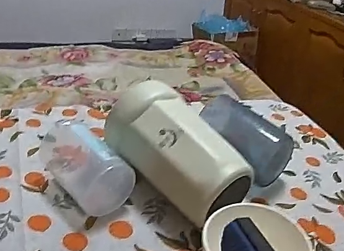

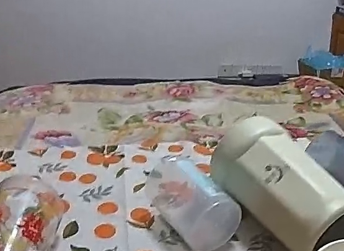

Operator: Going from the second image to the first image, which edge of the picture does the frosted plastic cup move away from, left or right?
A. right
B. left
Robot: A. right
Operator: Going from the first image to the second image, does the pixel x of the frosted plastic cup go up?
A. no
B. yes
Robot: B. yes
